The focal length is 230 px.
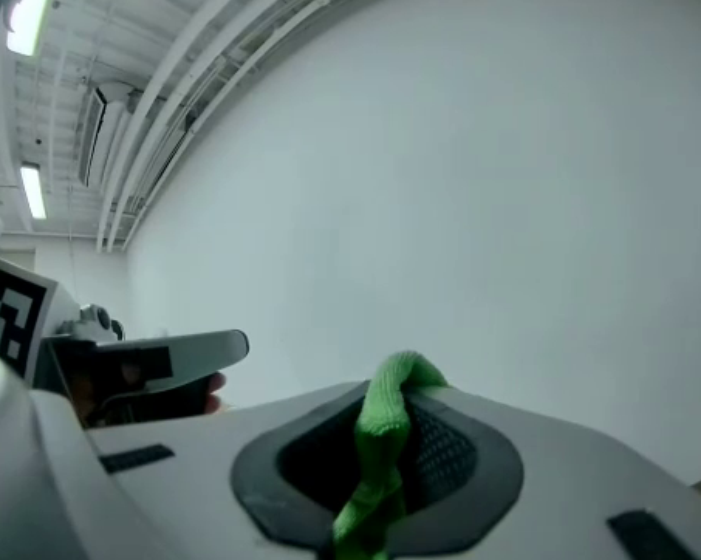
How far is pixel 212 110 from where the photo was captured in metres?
1.30

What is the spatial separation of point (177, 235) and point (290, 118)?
4.578ft

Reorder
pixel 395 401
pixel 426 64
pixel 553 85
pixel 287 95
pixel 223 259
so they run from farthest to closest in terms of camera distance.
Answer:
pixel 223 259
pixel 287 95
pixel 426 64
pixel 553 85
pixel 395 401

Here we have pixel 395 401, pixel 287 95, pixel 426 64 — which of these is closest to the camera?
pixel 395 401

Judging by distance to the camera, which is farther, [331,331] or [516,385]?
[331,331]

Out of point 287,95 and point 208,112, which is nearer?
point 287,95

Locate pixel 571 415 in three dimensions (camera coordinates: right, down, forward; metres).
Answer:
(0.603, 0.397, 0.428)

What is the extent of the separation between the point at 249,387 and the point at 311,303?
677 millimetres

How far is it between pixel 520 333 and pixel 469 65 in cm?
87.8

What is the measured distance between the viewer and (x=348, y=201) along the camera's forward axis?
0.80m

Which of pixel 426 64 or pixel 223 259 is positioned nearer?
pixel 426 64

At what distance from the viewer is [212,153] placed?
139.1cm

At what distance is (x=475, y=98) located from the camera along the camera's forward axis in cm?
54.4

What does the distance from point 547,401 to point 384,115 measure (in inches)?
41.79

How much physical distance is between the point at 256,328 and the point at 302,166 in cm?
77.5

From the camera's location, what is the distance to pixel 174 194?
1798 millimetres

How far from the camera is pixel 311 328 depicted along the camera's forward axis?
0.91 m

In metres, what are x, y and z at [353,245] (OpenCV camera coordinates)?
(0.009, -0.119, 0.794)

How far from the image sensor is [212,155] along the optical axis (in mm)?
1391

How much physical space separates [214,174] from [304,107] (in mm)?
798

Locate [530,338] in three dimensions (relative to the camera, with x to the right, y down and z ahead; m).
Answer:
(0.473, 0.162, 0.504)

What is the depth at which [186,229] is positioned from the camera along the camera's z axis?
158.7cm

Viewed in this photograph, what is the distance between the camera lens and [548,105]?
427 millimetres
